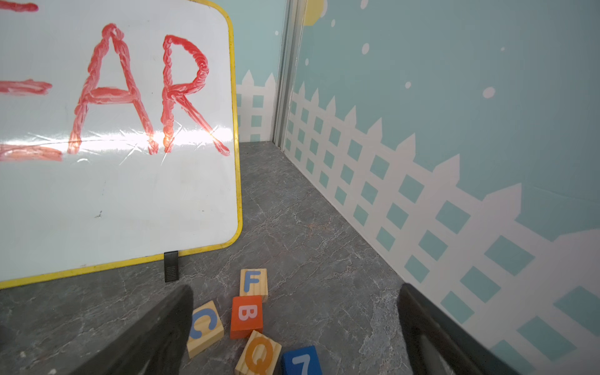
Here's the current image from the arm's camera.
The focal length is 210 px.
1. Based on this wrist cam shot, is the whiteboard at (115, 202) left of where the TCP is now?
Yes.
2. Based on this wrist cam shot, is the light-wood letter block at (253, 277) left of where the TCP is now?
Yes.
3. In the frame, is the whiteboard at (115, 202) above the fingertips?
Yes.
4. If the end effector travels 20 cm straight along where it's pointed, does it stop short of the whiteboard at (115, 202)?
No.
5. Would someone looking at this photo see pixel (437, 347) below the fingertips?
Yes.
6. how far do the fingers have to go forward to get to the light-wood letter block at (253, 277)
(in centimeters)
10.0 cm.
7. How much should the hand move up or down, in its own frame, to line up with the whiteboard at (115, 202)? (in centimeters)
Down 2.3 cm.
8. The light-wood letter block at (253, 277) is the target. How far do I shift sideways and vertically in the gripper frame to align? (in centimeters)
Left 4.7 cm, then down 10.4 cm.
